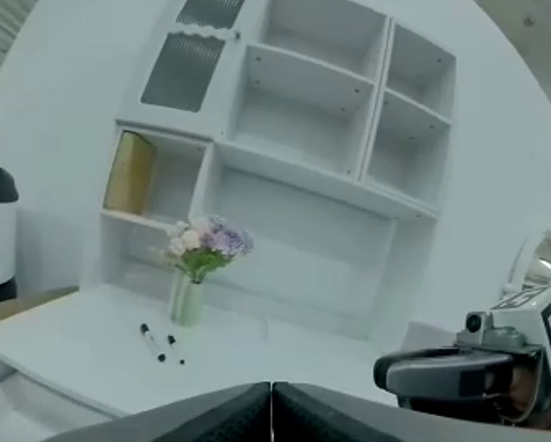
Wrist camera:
markers pixel: column 150, row 338
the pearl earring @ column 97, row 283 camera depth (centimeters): No pearl earring visible.
